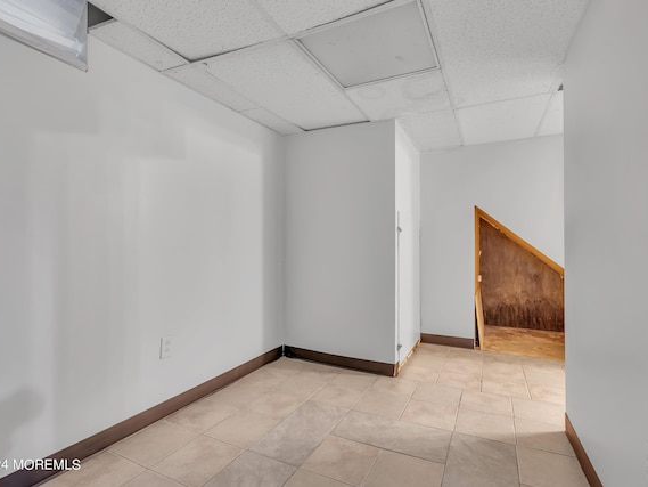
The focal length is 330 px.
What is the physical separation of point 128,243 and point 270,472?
1.57 m

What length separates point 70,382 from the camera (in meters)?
1.81

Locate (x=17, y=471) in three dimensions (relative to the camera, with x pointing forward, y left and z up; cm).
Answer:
(161, 144, -107)

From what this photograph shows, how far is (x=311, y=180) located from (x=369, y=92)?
1.15 meters

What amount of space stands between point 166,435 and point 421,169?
146 inches

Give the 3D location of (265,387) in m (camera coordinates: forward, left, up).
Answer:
(2.82, 0.49, -1.21)

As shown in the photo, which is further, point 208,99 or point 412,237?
point 412,237

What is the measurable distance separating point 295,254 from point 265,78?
1763 mm

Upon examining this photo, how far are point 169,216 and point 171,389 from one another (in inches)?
47.9

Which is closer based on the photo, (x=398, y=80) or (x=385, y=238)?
(x=398, y=80)

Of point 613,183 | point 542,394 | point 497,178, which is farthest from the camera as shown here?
point 497,178

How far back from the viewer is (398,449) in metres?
1.95

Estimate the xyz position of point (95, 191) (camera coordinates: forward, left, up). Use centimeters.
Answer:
(194, 131, 30)

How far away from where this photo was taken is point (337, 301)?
3.33 metres

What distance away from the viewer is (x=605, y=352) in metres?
1.43

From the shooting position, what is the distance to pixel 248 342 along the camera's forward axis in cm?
312

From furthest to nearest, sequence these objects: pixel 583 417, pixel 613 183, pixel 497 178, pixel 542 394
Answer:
pixel 497 178
pixel 542 394
pixel 583 417
pixel 613 183

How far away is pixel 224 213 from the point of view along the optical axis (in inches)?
112

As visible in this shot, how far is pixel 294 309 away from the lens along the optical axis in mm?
3549

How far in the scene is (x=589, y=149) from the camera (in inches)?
62.0

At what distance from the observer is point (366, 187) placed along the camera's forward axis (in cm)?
322

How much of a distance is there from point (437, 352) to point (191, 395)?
2.57m
